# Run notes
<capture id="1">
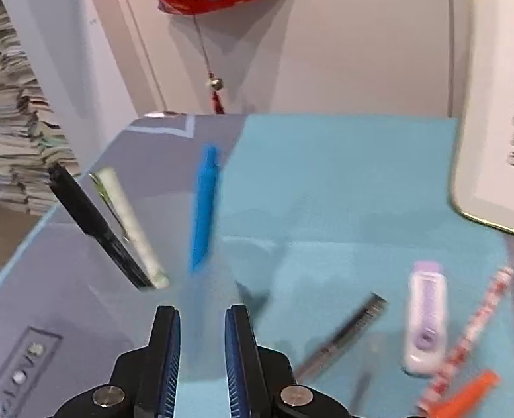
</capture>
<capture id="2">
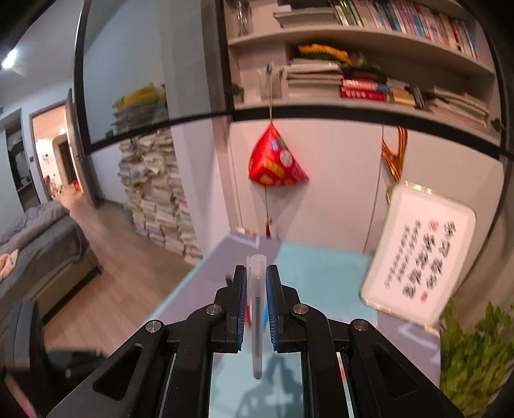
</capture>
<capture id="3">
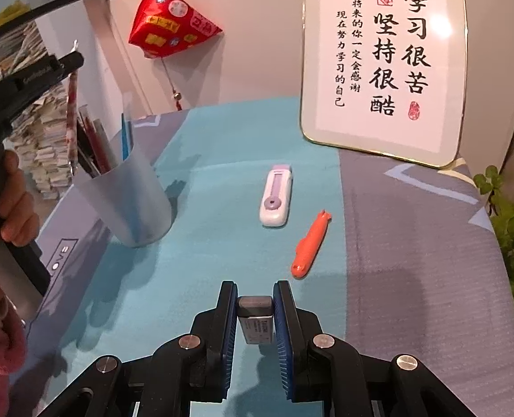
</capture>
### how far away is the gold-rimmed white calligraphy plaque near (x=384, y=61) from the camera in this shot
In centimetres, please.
~24.6 cm

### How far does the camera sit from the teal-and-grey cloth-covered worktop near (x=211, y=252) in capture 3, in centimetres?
~24.6 cm

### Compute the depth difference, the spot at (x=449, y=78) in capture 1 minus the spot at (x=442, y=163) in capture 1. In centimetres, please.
~20.4 cm

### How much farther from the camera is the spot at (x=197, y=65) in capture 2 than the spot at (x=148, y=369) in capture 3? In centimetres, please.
42.7 cm

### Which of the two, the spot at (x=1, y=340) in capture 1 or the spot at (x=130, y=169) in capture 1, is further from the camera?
the spot at (x=130, y=169) in capture 1

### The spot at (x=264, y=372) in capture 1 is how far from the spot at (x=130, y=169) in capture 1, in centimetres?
~37.3 cm

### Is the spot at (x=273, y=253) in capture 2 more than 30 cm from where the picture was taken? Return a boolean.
true

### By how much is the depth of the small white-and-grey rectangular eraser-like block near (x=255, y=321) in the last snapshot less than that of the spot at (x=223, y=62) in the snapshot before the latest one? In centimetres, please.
41.2 cm

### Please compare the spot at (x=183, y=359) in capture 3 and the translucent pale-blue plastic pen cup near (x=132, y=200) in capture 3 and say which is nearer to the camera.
the spot at (x=183, y=359) in capture 3

